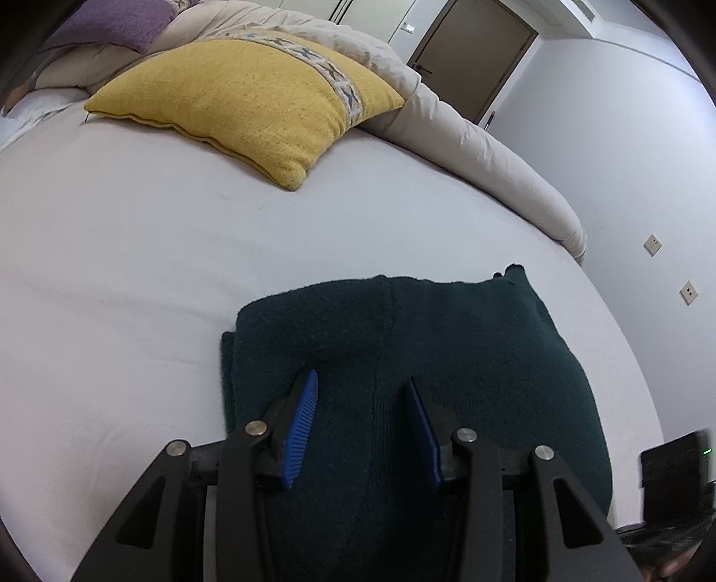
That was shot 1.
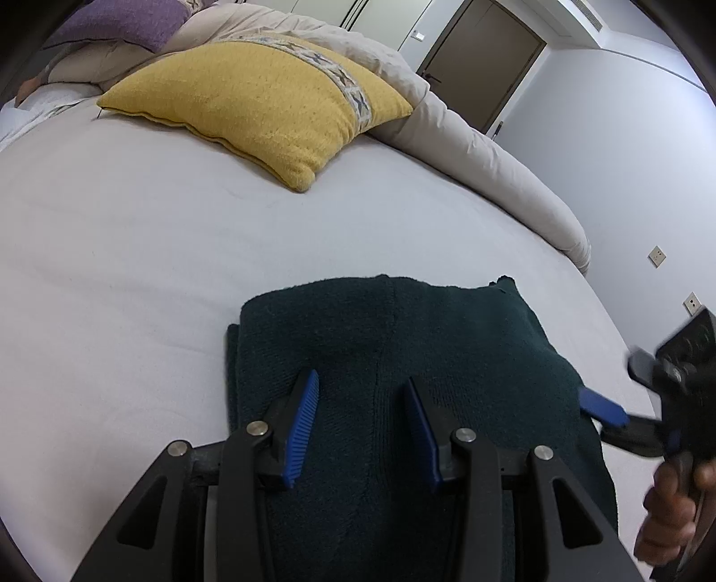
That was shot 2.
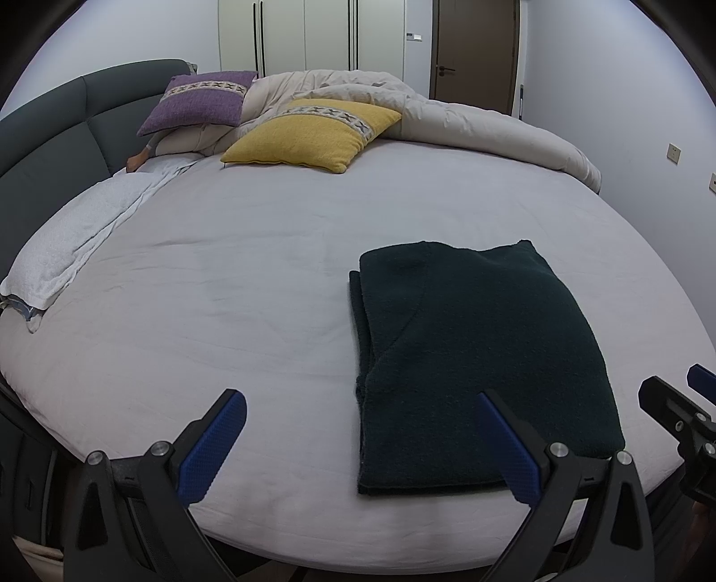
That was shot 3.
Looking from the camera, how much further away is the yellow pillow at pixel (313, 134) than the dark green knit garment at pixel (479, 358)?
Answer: 36.9 cm
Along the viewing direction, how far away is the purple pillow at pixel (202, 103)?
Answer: 61.8 cm
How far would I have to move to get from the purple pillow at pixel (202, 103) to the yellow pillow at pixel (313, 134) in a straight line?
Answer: 50.8 cm
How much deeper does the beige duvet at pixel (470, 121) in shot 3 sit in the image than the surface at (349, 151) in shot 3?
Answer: 9.0 cm
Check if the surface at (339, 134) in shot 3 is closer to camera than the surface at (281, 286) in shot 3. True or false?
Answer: false
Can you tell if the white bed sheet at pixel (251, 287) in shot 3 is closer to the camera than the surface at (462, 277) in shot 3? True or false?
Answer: false
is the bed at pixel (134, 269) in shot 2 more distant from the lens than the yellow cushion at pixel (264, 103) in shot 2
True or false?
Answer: false
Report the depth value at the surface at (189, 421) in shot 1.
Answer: 8.5 cm
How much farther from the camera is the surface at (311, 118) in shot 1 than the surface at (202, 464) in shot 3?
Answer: 16.1 cm
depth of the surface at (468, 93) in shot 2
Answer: 158.6 cm
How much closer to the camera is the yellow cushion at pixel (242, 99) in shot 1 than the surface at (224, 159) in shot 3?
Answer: 46.7 cm
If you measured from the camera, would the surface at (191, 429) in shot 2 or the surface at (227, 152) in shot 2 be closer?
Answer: the surface at (191, 429) in shot 2
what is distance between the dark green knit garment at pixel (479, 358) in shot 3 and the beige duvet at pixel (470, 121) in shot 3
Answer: 82.6 cm
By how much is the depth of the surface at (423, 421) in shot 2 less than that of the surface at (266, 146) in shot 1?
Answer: 11.3 cm
